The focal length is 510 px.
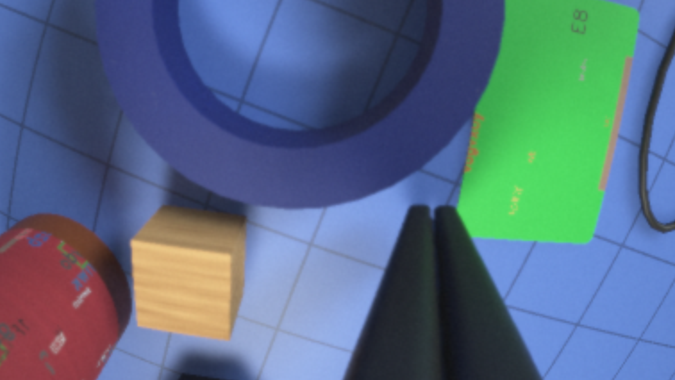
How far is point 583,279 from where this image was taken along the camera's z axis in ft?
0.573

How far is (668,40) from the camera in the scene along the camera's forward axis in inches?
5.73

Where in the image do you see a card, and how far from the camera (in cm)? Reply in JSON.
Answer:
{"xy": [549, 116], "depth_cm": 15.4}

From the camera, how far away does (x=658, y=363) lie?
19.2 cm

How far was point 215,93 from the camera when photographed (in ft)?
0.498

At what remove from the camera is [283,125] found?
0.155 meters

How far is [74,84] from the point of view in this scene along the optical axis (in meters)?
0.150

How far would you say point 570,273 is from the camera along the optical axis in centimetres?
17.4

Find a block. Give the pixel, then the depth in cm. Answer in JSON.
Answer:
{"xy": [190, 272], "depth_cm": 13.9}
